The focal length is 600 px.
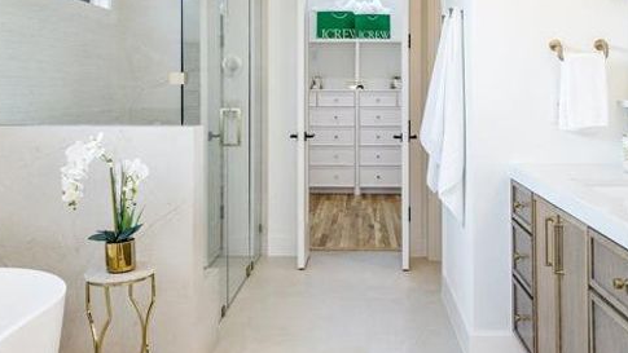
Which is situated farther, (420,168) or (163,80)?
(420,168)

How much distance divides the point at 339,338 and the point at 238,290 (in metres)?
0.88

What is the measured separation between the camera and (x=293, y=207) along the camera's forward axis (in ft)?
14.4

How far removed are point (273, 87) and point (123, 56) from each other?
6.01 ft

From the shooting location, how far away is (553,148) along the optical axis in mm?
2534

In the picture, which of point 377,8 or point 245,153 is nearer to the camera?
point 245,153

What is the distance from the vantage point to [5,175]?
2.51m

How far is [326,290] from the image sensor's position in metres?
3.70

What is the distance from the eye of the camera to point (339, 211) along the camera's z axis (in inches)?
240

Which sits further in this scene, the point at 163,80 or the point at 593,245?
the point at 163,80

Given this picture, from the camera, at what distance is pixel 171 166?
2.46m

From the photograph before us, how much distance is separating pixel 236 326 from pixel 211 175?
2.63 ft

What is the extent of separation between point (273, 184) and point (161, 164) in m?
1.96

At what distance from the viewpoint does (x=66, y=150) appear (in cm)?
235

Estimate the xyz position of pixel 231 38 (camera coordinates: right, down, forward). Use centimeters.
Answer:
(-45, -77, 327)

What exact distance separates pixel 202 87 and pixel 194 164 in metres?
0.44

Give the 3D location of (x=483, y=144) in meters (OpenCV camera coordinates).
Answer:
(0.73, -0.15, 2.56)

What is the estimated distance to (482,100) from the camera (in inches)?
99.3

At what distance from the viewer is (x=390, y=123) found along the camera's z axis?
6.93 meters

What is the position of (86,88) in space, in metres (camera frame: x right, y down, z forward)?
(-0.95, -0.38, 2.54)

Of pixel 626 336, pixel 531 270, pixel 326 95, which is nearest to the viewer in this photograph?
pixel 626 336

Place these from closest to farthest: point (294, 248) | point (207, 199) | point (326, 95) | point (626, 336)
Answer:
point (626, 336), point (207, 199), point (294, 248), point (326, 95)

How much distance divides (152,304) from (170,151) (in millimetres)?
581
